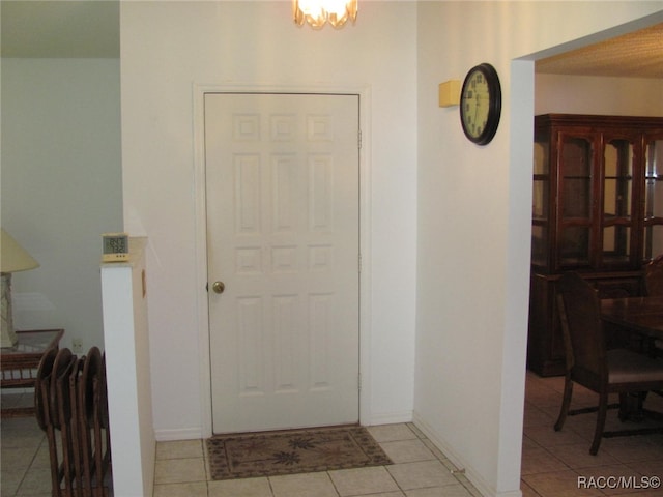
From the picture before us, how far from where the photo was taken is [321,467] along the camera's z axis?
3.42 m

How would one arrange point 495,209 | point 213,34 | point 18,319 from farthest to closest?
1. point 18,319
2. point 213,34
3. point 495,209

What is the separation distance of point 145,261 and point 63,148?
1684mm

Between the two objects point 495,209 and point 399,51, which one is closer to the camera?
point 495,209

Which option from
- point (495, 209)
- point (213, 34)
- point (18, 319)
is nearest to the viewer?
point (495, 209)

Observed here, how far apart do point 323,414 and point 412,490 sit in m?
0.91

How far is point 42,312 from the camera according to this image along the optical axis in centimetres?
481

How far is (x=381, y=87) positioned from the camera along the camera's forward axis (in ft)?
12.6

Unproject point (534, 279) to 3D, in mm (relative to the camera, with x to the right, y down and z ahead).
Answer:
(1565, 236, 4992)

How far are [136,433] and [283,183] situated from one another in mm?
1640

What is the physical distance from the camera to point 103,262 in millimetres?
2680

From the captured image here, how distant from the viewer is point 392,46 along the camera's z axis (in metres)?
3.82

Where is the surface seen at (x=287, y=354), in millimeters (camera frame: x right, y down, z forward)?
(-264, 637, 3875)

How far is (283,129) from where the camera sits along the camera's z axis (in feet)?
12.3

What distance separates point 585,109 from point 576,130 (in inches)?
25.2

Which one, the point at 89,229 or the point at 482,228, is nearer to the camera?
the point at 482,228

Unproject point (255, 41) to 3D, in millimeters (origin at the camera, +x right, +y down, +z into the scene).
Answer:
(-429, -1165, 3643)

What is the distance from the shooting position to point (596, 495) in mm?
3131

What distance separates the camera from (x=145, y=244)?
3557mm

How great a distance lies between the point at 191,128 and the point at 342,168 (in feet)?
2.94

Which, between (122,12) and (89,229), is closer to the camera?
(122,12)

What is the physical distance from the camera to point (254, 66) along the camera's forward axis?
366cm

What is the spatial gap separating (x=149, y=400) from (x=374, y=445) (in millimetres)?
1281
